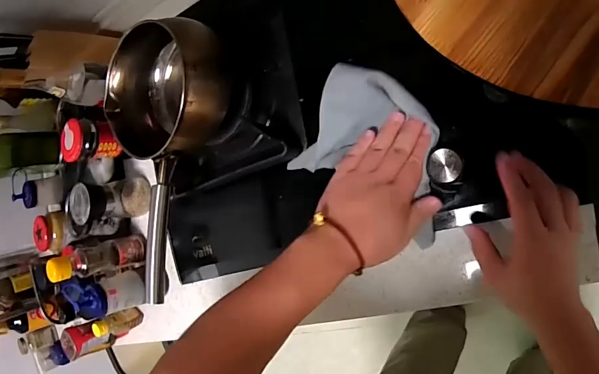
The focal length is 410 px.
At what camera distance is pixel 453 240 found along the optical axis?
1.446 feet

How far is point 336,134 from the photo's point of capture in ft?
1.529

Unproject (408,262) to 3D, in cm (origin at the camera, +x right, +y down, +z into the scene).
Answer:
(12.6, 8.7, 45.8)

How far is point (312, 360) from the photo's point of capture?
1.542 meters

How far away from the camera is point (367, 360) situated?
1462mm

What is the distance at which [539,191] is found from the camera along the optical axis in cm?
32.8

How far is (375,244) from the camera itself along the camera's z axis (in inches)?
15.55

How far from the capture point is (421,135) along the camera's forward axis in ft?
1.404

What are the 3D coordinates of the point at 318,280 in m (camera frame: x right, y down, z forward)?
(0.017, 0.085, 0.372)

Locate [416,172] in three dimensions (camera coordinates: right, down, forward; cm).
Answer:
(11.9, -1.6, 41.1)

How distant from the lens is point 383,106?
44.0 centimetres

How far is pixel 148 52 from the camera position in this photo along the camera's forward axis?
54.2cm
